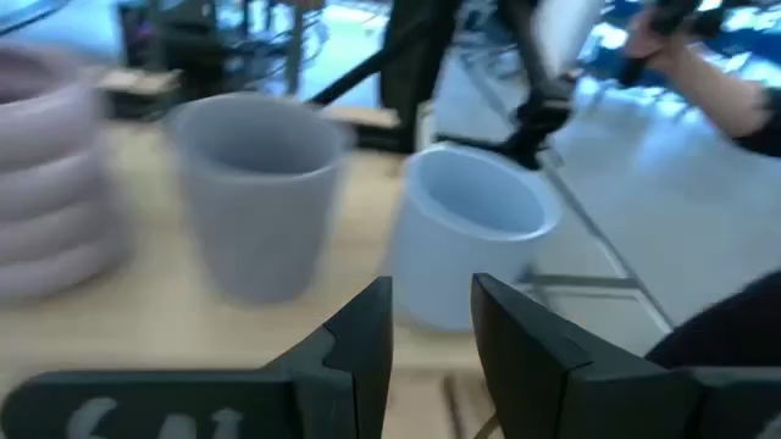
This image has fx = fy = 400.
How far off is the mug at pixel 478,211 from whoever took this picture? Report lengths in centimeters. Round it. 26 centimeters
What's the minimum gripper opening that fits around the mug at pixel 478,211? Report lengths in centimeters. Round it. 8 centimeters
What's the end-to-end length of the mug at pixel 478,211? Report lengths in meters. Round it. 0.11 meters
